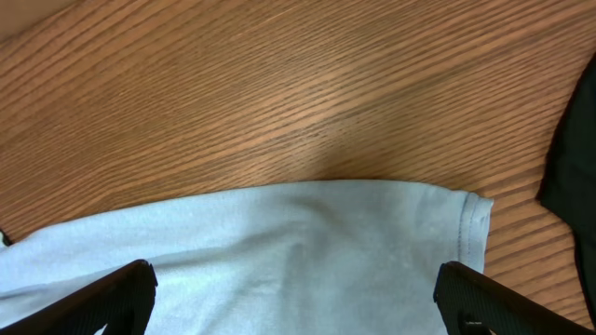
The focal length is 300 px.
Seen from the camera, the surface at <240, 45> lies at a depth of 225 mm.
The surface at <428, 127> is more remote from the camera than the surface at <128, 271> by 129 mm.
The surface at <102, 59> is at a depth of 241 mm.
The z-distance from the camera to the surface at <65, 221> is 253 mm.
As far as I can tell, the surface at <275, 68> is 223 mm from the camera.
As the crow flies, the surface at <240, 45> to the surface at <128, 271> is 186 mm.
The estimated depth of the surface at <225, 33> from the camera is 226 mm.
